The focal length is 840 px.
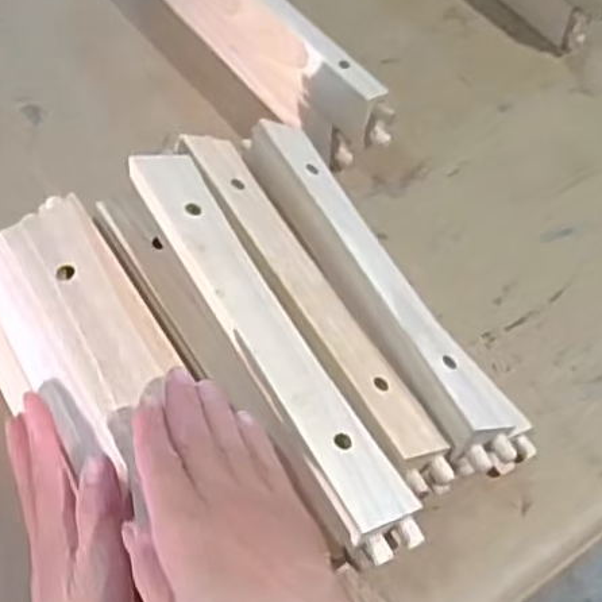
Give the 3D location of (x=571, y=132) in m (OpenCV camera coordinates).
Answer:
(0.219, -0.136, 0.695)

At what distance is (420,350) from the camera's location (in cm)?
46.7

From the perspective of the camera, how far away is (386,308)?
0.48m

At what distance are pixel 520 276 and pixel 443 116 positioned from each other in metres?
0.16

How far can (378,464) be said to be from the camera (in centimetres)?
41.8

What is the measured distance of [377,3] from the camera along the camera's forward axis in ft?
2.49

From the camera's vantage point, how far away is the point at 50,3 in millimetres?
722

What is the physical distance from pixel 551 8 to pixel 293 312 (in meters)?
0.45

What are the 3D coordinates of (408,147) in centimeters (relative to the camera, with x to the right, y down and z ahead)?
(8.5, -12.2, 67.5)

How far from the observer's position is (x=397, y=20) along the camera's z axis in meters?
0.75

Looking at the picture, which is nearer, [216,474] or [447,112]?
[216,474]

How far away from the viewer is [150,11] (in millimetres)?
743

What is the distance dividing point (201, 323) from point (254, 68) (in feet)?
0.95

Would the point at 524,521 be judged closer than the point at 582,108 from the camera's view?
Yes

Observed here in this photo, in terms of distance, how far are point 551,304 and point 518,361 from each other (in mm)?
55

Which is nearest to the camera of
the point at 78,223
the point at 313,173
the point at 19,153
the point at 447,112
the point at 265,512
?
the point at 265,512

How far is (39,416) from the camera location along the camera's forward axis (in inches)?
17.10

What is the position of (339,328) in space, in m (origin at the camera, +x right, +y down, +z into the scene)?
(0.021, 0.015, 0.471)

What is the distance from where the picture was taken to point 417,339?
1.555 feet

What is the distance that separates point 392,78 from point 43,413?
422 mm

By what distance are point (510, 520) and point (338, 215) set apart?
0.699 ft

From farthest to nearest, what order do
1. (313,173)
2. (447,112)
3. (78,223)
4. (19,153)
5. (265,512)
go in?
(447,112)
(19,153)
(313,173)
(78,223)
(265,512)

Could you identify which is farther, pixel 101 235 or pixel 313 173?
pixel 313 173
